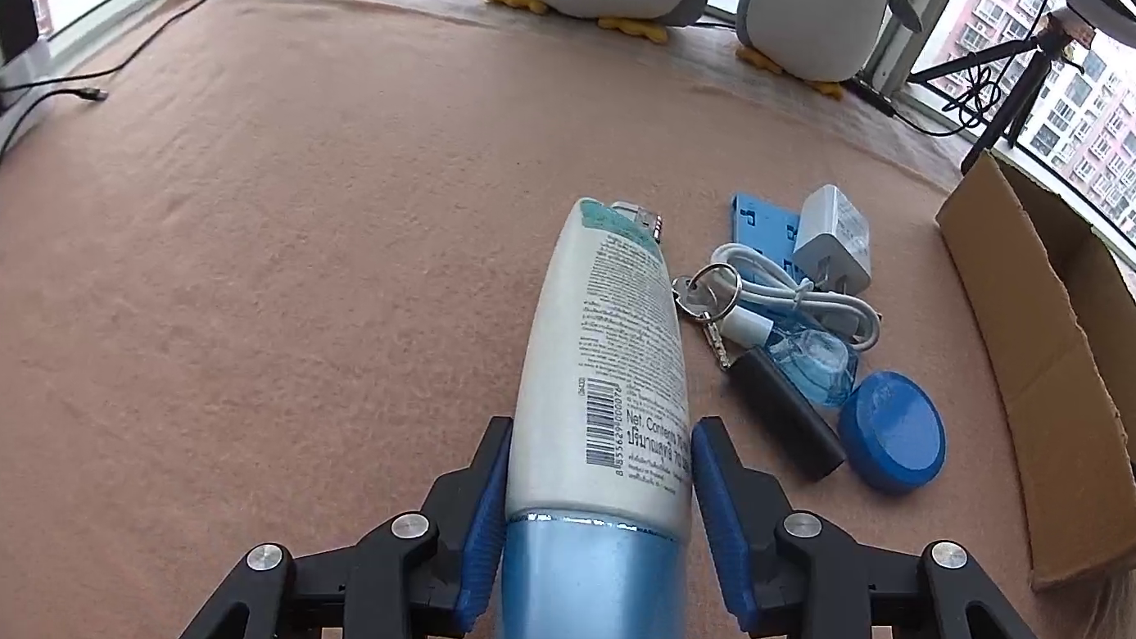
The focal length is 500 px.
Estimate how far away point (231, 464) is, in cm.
11.1
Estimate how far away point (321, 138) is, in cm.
20.2
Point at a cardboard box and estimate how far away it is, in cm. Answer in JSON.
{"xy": [1037, 337], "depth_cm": 17.7}
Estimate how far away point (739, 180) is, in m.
0.250
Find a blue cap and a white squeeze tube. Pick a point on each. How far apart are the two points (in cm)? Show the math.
Blue cap: pixel (591, 585), depth: about 7.5 cm
White squeeze tube: pixel (600, 429), depth: about 9.6 cm
Offset across the image: about 2.3 cm
Depth offset = 9.6 - 7.5 = 2.1 cm
Straight-line distance = sqrt(offset across the image^2 + depth offset^2) = sqrt(2.3^2 + 2.1^2) = 3.1 cm
